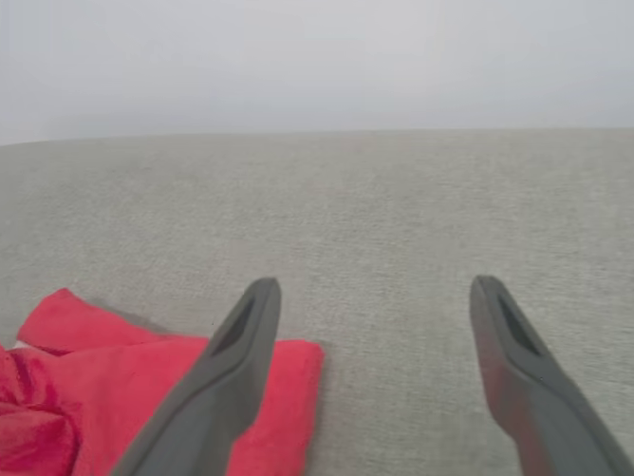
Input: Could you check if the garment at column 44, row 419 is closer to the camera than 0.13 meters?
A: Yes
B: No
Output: B
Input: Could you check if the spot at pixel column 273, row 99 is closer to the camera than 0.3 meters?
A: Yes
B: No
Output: B
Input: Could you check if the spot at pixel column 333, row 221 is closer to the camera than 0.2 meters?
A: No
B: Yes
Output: A
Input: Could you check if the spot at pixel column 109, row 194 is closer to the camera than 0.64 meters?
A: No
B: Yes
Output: B
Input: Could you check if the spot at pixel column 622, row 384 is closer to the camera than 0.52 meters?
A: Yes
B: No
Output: A
